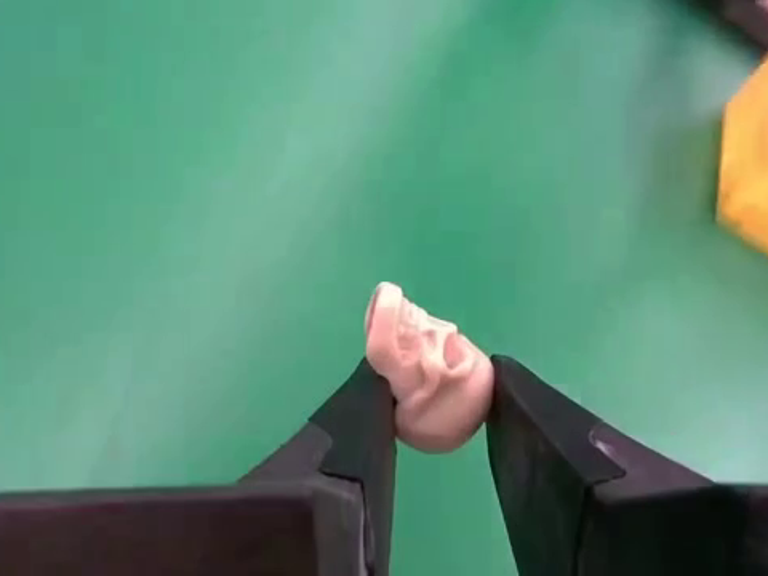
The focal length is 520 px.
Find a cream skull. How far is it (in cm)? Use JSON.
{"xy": [432, 367], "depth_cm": 9.4}
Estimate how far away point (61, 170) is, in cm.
18.4
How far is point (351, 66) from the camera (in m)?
0.266
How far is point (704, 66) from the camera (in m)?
0.424
